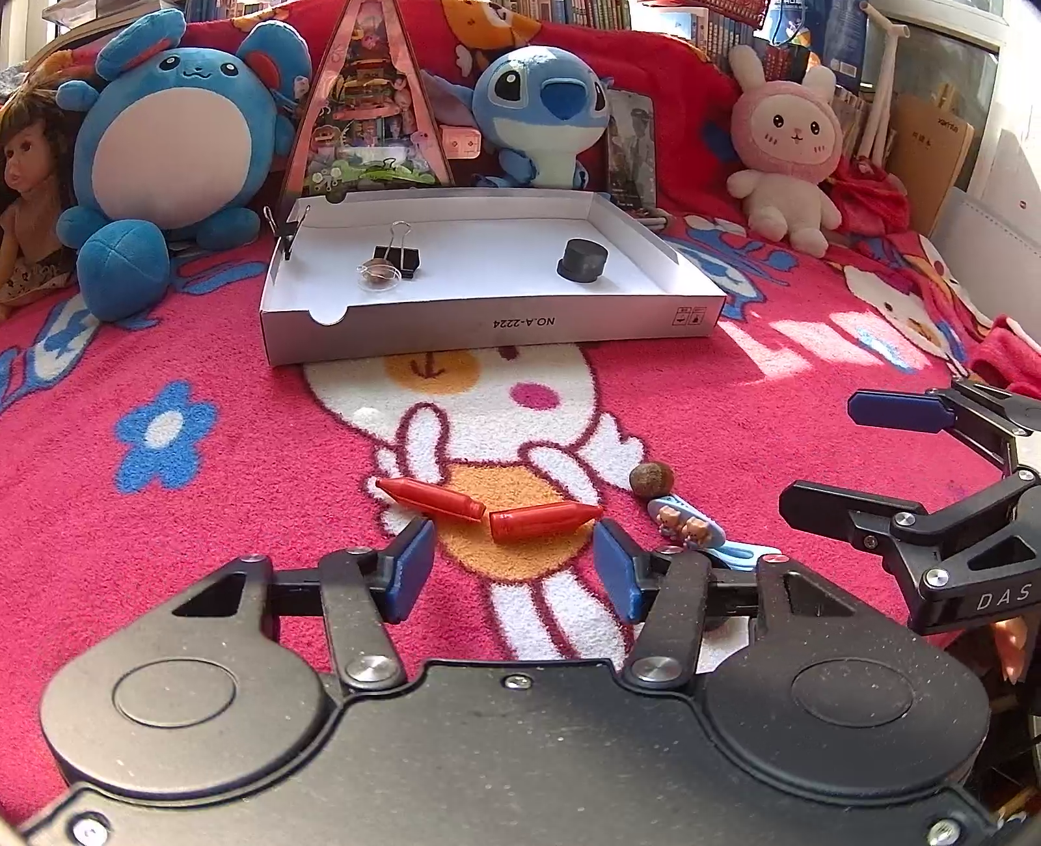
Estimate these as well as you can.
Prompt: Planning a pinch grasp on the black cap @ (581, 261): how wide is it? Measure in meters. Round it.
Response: approx. 0.03m

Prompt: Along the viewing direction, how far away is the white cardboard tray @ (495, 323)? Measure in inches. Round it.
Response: approx. 11in

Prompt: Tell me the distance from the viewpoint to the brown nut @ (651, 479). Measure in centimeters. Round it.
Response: approx. 20cm

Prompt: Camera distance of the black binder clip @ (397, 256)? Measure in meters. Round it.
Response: approx. 0.34m

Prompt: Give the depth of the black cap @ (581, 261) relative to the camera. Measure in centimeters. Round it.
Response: approx. 36cm

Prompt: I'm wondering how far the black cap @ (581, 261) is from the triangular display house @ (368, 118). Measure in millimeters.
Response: approx. 245mm

